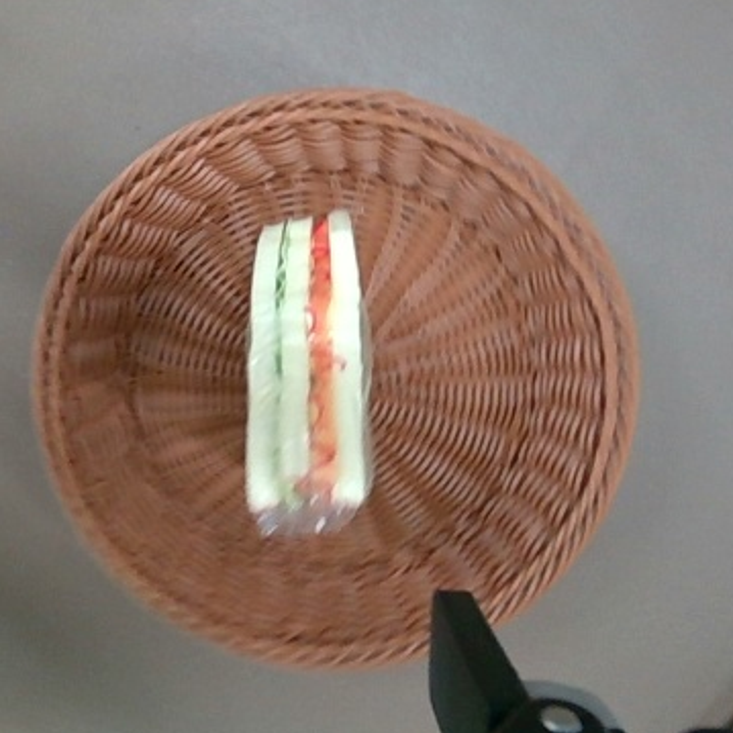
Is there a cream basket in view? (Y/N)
N
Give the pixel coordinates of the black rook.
black rook not visible
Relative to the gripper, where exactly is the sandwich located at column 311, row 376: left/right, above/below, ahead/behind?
34 mm right, then 10 mm up, then 181 mm forward
